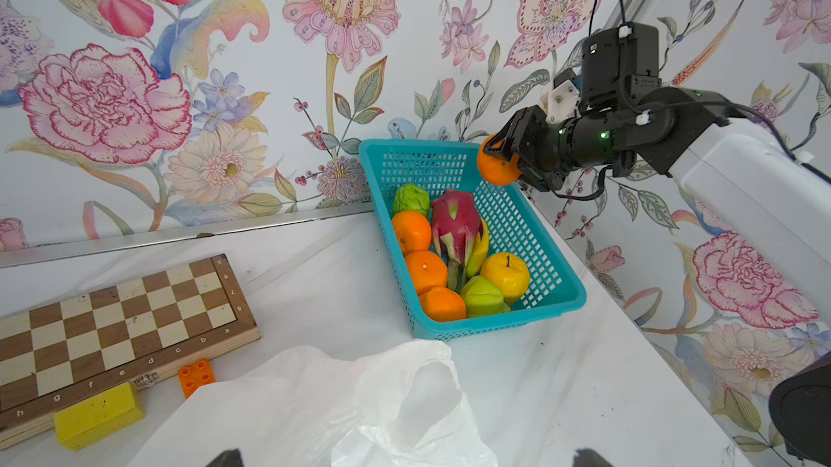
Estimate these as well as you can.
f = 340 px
Nearer to camera: the yellow apple @ (505, 276), or the small orange block @ (197, 372)? Format: JSON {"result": "small orange block"}
Estimate, in the real 3D scene, the distance from the yellow block @ (99, 416) to the yellow apple @ (505, 276). (Unit: centimeters) Format: JSON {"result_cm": 49.8}
Please work out how wide the yellow block @ (99, 416) is. (Unit: centimeters) Format: JSON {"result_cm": 3.9}
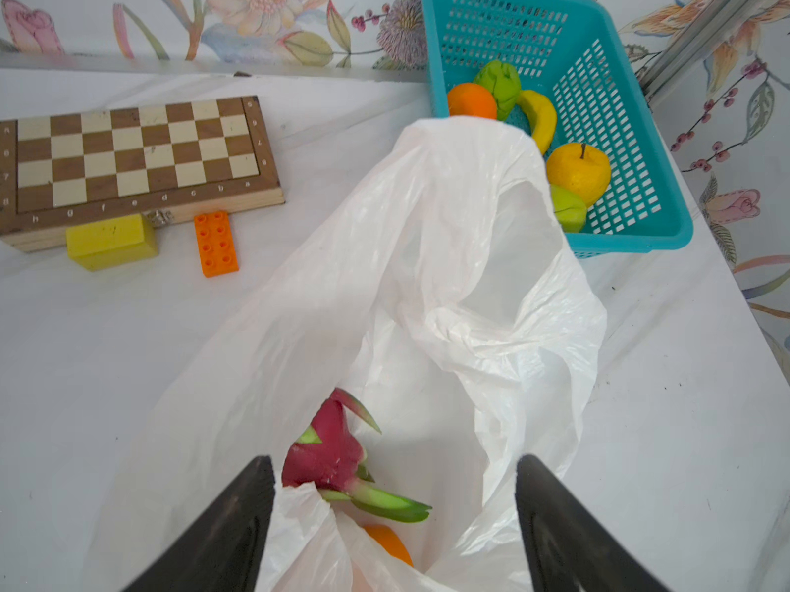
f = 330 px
Nearer to camera: the wooden chessboard @ (131, 158), or the magenta dragon fruit @ (331, 450)? Format: JSON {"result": "magenta dragon fruit"}
Estimate, in the real 3D scene, the distance from the wooden chessboard @ (131, 158) to the yellow block @ (109, 247). (Unit: centimeters) Format: JSON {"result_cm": 9.2}
Please work out how wide the orange block @ (216, 242) is. (Unit: centimeters) Format: JSON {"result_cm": 3.4}
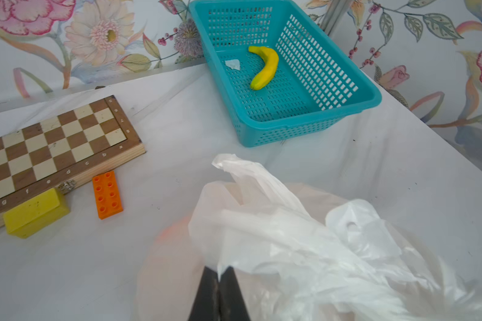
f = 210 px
Nearer to camera: the yellow block @ (34, 211), or the chessboard @ (39, 153)? Format: JSON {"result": "yellow block"}
Estimate, in the real 3D scene, the distance from the chessboard @ (39, 153) to the banana @ (268, 69). (Unit: centimeters) Format: JSON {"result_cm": 45.1}
